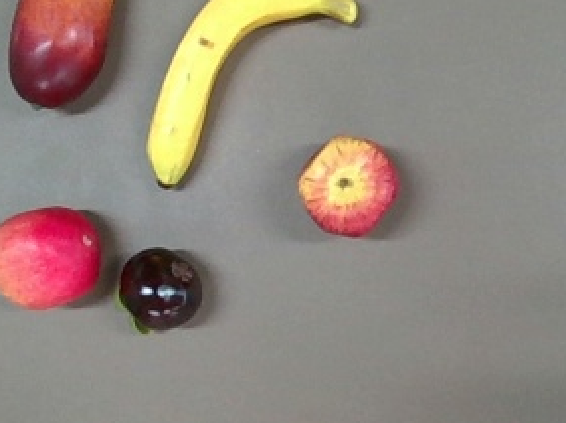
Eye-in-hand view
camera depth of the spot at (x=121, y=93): 608 mm
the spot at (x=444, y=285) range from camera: 579 mm
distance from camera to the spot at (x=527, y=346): 571 mm
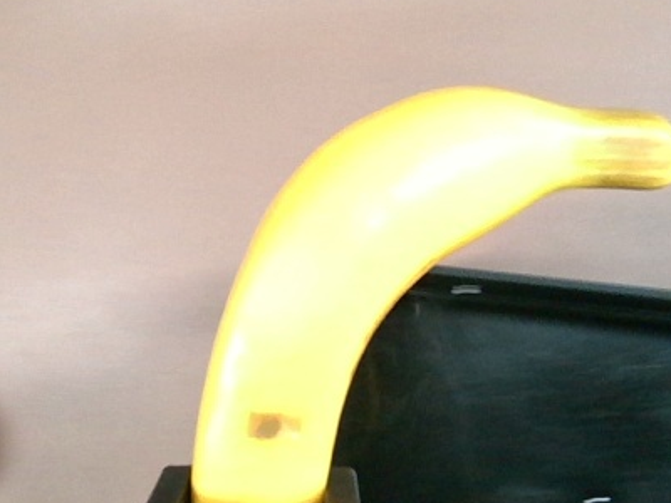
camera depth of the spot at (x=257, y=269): 143 mm
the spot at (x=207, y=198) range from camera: 397 mm
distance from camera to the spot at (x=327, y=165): 148 mm
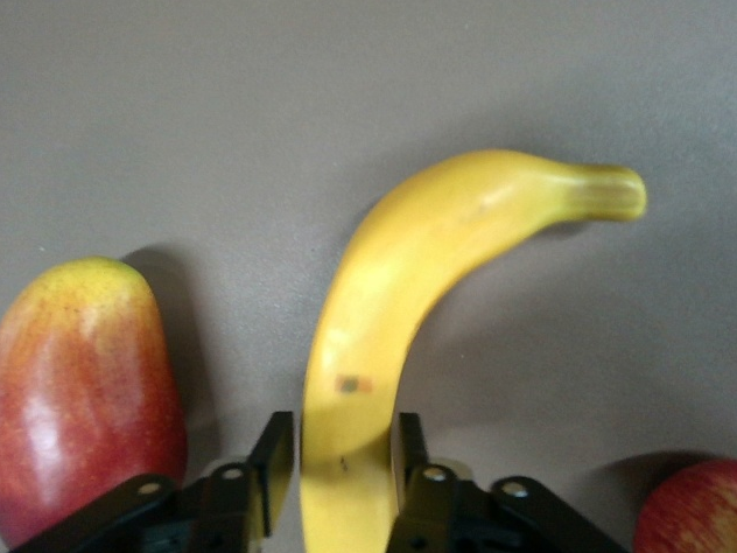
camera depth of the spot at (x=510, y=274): 172 mm
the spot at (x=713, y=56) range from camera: 156 mm
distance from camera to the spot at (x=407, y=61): 172 mm
